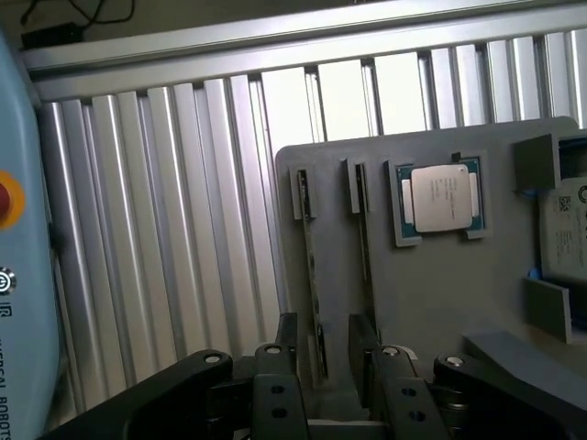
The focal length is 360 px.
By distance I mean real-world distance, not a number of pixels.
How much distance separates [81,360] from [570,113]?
39.3 cm

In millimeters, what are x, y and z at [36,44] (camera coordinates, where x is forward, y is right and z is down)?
(1088, -781, -548)

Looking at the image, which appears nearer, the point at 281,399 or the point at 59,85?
the point at 281,399

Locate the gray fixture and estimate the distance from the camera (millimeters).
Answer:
(440, 303), 250 millimeters

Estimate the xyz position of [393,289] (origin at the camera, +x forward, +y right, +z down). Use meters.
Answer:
(0.249, 0.069, 0.045)

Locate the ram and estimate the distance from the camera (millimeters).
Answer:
(312, 266), 242 millimeters

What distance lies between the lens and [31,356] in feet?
0.729

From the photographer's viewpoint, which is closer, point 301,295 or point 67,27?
point 301,295

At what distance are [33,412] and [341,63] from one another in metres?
0.305

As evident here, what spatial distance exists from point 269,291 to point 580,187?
20.1cm

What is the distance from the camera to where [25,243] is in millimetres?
217

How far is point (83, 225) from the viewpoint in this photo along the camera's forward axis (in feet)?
0.848

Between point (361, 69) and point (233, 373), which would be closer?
point (233, 373)

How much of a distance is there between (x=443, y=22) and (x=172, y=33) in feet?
0.621

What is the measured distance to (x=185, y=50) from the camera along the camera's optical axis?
252mm

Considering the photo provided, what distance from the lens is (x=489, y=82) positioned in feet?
0.824

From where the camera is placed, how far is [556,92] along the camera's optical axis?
0.251m

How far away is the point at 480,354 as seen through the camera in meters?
0.230

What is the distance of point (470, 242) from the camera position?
0.248 meters
